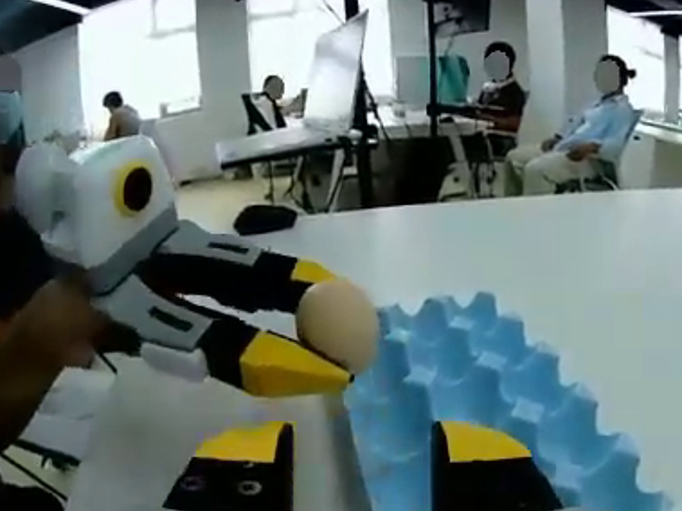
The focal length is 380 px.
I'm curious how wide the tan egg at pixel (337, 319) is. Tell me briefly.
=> 0.039 meters
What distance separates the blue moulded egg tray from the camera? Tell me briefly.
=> 0.252 meters.
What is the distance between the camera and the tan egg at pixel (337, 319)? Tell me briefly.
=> Somewhere near 0.164 meters.
